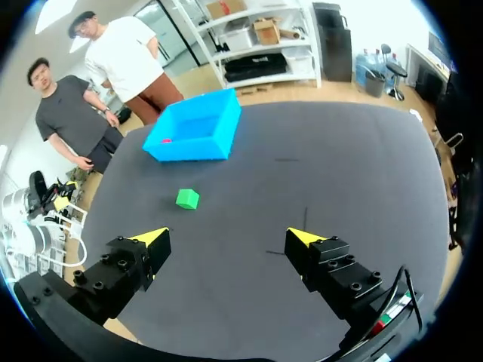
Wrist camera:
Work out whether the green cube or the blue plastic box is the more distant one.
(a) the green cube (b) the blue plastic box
(b)
